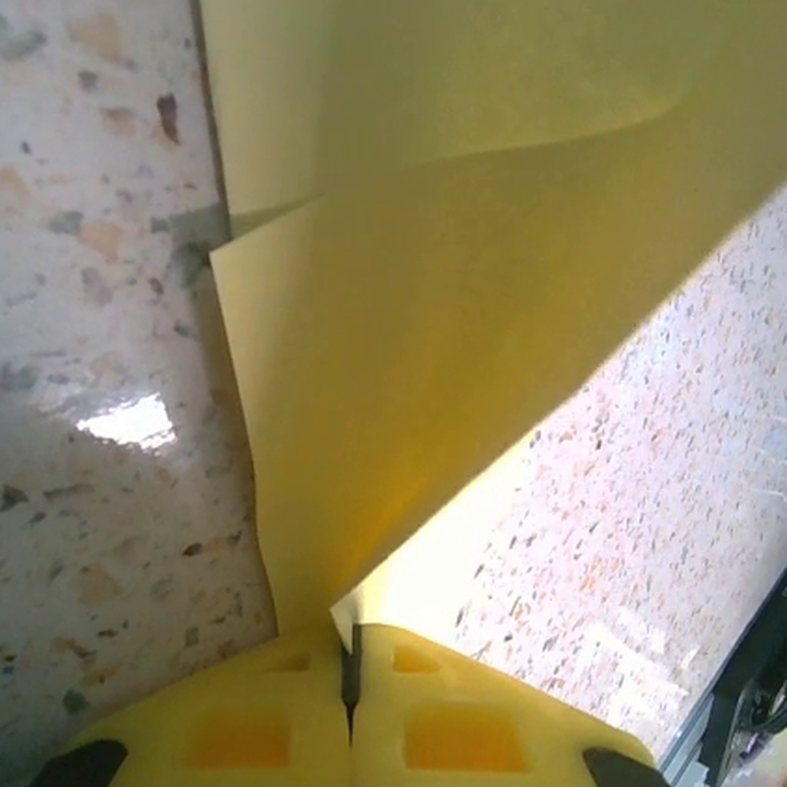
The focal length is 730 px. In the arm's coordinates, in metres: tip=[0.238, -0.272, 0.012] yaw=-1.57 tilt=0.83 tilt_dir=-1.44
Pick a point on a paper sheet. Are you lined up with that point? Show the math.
Paper sheet: at (526, 135)
Going straight down, the gripper lands at: (333, 650)
Offset right in the picture ≈ 0.023 m
Offset up in the picture ≈ 0.064 m
Picture right, in the arm's axes = (cos(yaw), sin(yaw)) = (cos(-1.57), sin(-1.57)) = (0.001, -1.000)
Picture up, in the arm's axes = (-sin(yaw), cos(yaw)) = (1.000, 0.001)
Move = offset right × picture right + offset up × picture up = 0.023 × (0.001, -1.000) + 0.064 × (1.000, 0.001) = (0.064, -0.023) m
Target = tip + move = (0.238, -0.272) + (0.064, -0.023) = (0.302, -0.295) m
Length of the move = √(0.064² + (-0.023)²) = 0.068 m
Lined up (within 0.02 m)? 0.068 ≥ 0.02, so no
